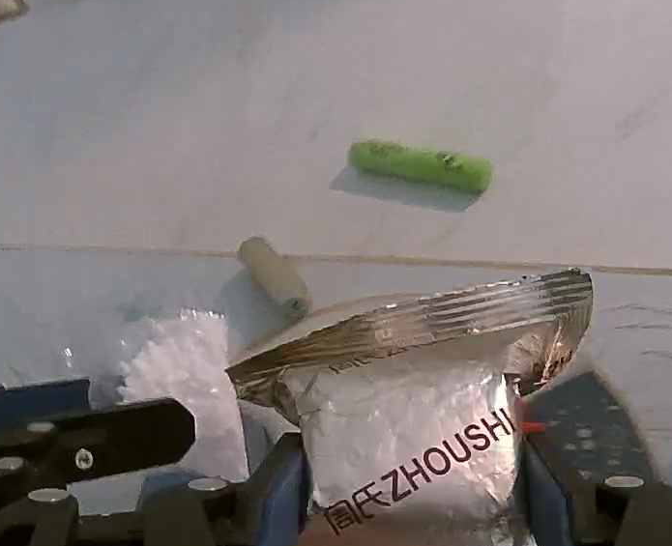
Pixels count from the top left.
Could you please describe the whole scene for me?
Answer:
A gripper with dark jaws is holding a shiny silver packet printed with "ZHOUSHI" over a pale, marble-look surface. Beyond it lie a bright green cylindrical object and a beige-grey one, and a crinkly whitish packet sits to the left. A thin brownish line runs across the surface.
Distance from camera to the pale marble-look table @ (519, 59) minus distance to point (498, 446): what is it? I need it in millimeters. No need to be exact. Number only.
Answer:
297
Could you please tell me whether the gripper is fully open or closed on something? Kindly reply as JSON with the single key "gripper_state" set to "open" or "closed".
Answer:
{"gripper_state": "closed"}
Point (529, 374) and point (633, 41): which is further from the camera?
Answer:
point (633, 41)
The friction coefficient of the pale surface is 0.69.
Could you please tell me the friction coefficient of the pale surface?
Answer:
The friction coefficient of the pale surface is 0.69.
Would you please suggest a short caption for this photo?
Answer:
Gripper holding a silver ZHOUSHI packet
